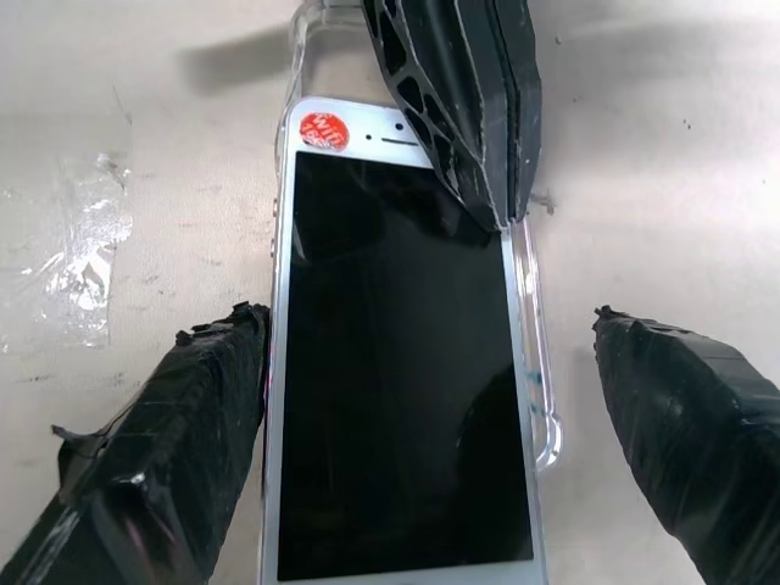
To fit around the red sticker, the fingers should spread 12 millimeters.
